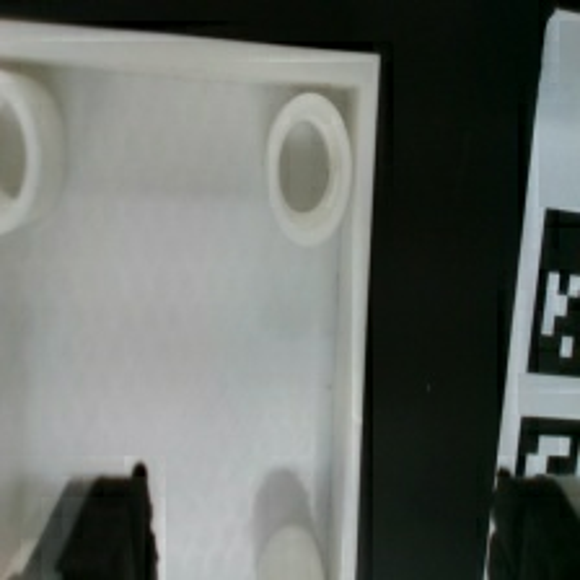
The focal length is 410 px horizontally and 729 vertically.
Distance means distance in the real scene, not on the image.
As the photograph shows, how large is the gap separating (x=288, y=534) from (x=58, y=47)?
149 mm

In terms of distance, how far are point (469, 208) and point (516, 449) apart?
78 millimetres

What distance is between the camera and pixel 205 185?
0.583 ft

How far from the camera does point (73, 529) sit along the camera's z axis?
0.069 m

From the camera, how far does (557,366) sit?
0.212 metres

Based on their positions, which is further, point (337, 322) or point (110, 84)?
point (337, 322)

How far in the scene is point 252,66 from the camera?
169 millimetres

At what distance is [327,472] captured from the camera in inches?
7.91

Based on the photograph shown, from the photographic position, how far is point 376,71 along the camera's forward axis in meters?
0.170

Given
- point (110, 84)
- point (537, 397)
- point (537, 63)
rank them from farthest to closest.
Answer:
point (537, 397)
point (537, 63)
point (110, 84)

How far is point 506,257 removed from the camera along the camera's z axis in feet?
0.658

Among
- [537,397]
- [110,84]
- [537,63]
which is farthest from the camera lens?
[537,397]

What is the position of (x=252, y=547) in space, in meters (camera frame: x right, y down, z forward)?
(-0.020, 0.072, 0.200)

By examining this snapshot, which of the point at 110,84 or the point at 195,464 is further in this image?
the point at 195,464

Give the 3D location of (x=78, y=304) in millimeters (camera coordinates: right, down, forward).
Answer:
(-93, 5, 177)

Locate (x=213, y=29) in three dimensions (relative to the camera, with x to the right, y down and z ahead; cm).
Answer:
(-3.3, -6.0, 17.0)

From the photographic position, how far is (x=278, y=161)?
0.158 meters

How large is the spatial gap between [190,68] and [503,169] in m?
0.146

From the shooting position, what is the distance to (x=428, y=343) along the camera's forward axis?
201mm

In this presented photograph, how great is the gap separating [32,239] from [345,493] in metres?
0.148

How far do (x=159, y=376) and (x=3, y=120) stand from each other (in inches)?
3.33

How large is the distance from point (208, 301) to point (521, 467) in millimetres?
169

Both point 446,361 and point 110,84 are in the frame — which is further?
point 446,361
